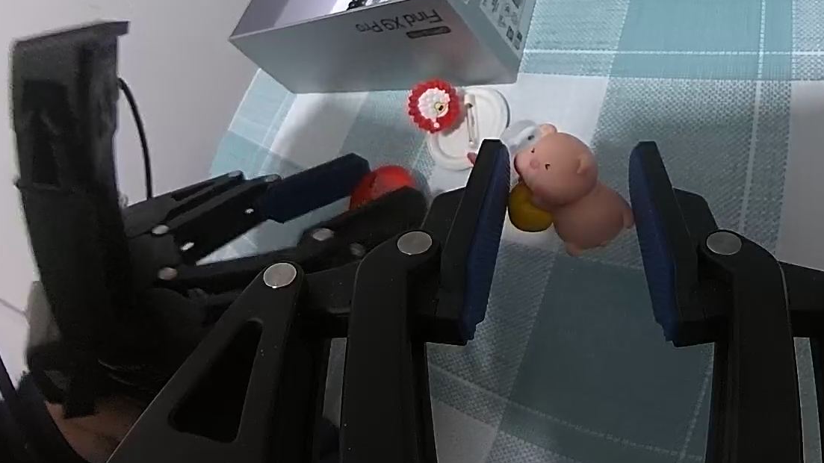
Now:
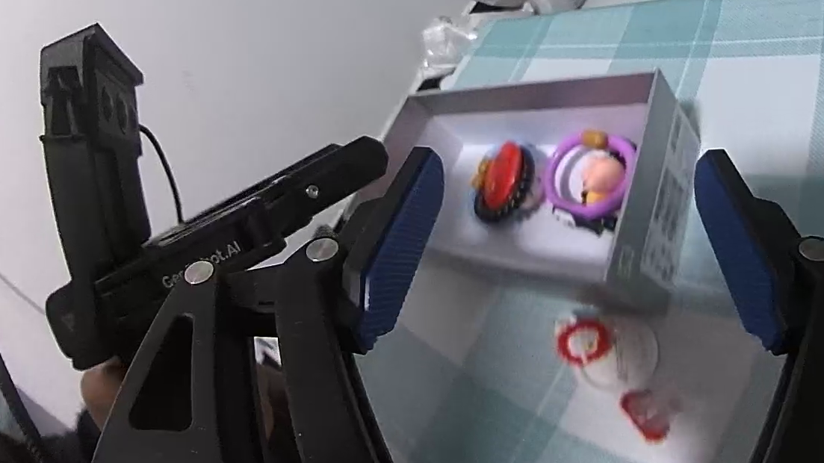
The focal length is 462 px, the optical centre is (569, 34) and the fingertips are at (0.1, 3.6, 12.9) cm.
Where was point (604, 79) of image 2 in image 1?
out of view
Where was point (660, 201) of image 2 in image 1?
out of view
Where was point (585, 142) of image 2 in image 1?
out of view
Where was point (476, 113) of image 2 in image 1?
out of view
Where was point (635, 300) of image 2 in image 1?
[482, 56]
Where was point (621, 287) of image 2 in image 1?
[465, 36]
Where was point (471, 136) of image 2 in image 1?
out of view
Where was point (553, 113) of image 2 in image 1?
out of view
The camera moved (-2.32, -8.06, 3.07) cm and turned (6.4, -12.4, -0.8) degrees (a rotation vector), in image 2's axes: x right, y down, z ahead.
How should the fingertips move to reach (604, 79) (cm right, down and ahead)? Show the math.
Same point in image 1: out of view, so can't triangulate
Depth ≈ 21.7 cm
Right of the camera = (x - centre x) · depth / focal length = (604 - 569) · 21.7 / 462 = 1.6 cm
Down from the camera = (y - centre y) · depth / focal length = (79 - 34) · 21.7 / 462 = 2.1 cm
From the fingertips = (right, down, depth) - fingertips = (1.6, 2.1, 21.7) - (0.1, 3.6, 12.9) = (1.5, -1.5, 8.8) cm
Would closing now pinch that exact spot? no
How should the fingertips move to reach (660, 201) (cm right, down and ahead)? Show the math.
Same point in image 1: out of view, so can't triangulate
Depth ≈ 18.2 cm
Right of the camera ≈ 3.8 cm
Down from the camera ≈ 7.0 cm
From the fingertips = (right, down, depth) - fingertips = (3.8, 7.0, 18.2) - (0.1, 3.6, 12.9) = (3.7, 3.4, 5.3) cm
Would closing now pinch that exact spot? no
